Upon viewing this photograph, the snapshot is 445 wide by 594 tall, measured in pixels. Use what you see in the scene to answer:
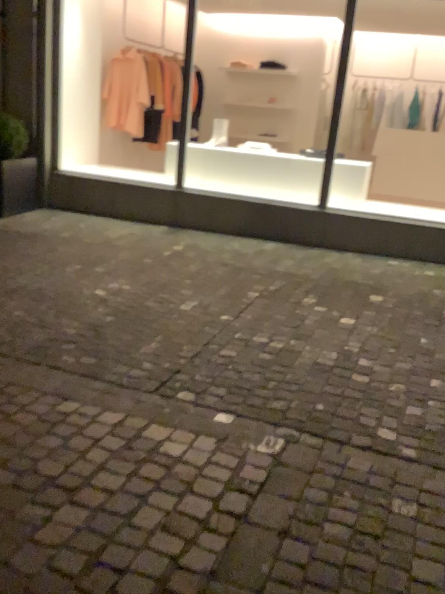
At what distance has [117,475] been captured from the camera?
90.9 inches

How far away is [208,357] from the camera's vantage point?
3.45 meters

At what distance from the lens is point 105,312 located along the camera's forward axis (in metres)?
3.99

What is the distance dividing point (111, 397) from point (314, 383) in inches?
41.5

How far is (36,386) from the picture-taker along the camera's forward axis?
9.73 feet

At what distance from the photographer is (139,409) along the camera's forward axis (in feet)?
9.32

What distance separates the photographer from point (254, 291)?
15.0 feet

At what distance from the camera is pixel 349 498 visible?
7.55 ft

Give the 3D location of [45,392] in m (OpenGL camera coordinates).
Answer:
(-0.84, -0.45, -2.92)

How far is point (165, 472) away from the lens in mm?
2362

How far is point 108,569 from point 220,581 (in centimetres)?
33

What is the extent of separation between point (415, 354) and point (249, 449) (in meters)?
1.52

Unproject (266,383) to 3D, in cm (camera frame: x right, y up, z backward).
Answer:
(22, -45, -319)

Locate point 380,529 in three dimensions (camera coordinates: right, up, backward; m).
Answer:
(0.54, -0.79, -2.13)

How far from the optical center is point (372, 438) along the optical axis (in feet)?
9.00
